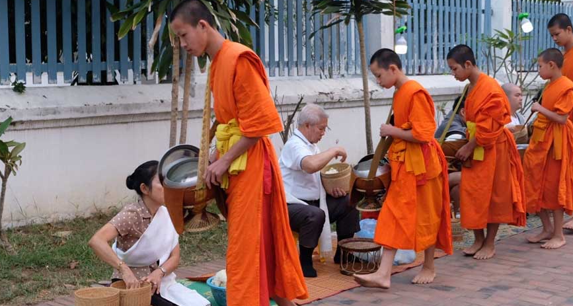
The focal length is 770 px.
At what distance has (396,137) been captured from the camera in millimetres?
5127

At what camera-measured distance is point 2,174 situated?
5.84m

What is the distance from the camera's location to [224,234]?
6.47 metres

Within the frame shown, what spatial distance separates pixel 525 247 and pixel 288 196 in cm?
221

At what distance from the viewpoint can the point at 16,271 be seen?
5.18 m

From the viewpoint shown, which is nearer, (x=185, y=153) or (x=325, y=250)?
(x=185, y=153)

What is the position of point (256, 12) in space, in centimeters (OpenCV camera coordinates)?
(-32, -151, 821)

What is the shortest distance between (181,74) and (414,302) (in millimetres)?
3597

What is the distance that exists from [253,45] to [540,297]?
12.8 feet

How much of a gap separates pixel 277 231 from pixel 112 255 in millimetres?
861

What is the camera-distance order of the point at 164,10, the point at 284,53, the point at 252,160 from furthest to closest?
1. the point at 284,53
2. the point at 164,10
3. the point at 252,160

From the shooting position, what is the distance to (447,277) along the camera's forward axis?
5.45 meters

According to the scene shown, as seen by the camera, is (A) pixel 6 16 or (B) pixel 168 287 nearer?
(B) pixel 168 287

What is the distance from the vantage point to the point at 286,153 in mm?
5422

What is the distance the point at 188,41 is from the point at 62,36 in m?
3.27

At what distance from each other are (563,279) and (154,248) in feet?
9.54

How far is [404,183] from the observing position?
5.13 m

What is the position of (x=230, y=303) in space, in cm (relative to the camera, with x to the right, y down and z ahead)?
(-27, 73, 375)

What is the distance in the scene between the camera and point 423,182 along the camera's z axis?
5.16 m

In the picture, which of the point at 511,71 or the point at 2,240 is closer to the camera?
the point at 2,240

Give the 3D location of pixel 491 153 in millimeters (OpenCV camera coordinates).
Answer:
(1532, 4, 5817)

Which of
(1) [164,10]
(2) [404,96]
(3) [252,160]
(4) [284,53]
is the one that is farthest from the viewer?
(4) [284,53]

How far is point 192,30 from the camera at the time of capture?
3731 millimetres
